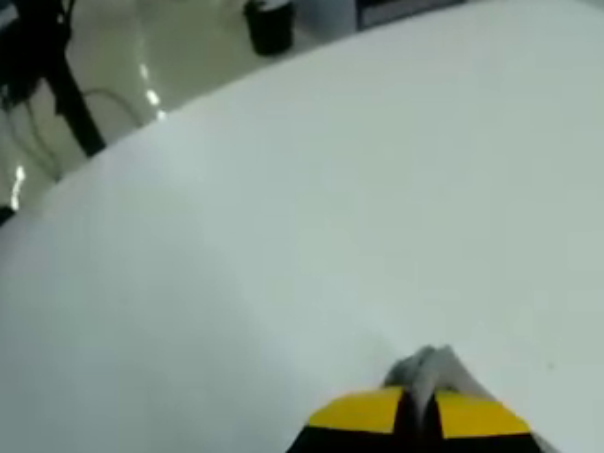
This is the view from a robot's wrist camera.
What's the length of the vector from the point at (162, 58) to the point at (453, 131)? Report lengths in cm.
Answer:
About 233.3 cm.
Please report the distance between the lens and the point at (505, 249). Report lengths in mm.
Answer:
About 206 mm.
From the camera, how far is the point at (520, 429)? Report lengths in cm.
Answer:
About 7.3 cm.
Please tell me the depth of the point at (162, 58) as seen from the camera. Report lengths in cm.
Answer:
About 215.6 cm.
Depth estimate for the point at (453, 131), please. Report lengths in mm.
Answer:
About 277 mm.
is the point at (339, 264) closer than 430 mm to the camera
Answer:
Yes.
